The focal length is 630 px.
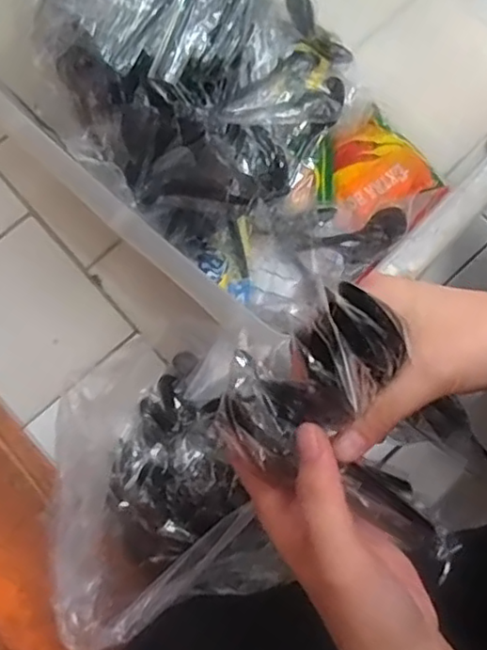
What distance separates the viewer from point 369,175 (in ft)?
2.242

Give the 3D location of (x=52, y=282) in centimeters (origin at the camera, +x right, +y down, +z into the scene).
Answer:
(-22.7, -5.1, 77.0)

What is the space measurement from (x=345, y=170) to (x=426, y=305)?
42.0 cm

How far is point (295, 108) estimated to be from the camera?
0.638 m

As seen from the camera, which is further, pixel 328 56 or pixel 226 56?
pixel 328 56

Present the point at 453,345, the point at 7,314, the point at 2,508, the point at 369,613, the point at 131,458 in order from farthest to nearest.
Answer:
the point at 7,314 > the point at 131,458 > the point at 2,508 > the point at 453,345 > the point at 369,613

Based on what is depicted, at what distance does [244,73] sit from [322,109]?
0.092 metres

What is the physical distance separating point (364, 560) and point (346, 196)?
49.8cm

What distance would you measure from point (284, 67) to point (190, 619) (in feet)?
1.742

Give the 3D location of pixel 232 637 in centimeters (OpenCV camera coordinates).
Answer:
(-0.8, 25.1, 50.9)

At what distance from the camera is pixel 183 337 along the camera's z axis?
29.31 inches

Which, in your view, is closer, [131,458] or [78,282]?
[131,458]

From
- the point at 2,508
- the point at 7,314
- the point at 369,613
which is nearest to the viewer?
the point at 369,613

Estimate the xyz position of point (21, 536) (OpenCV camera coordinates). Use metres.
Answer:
(-0.197, 0.188, 0.576)

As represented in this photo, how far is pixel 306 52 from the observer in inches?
26.64

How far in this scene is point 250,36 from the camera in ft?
2.073

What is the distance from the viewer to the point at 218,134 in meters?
0.626

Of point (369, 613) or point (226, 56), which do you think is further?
point (226, 56)

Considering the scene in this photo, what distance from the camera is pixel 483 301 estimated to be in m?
0.311

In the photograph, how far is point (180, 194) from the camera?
62.6cm

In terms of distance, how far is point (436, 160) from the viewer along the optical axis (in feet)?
2.417

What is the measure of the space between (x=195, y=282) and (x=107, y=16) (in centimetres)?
27.6

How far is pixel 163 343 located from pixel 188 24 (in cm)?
34.1
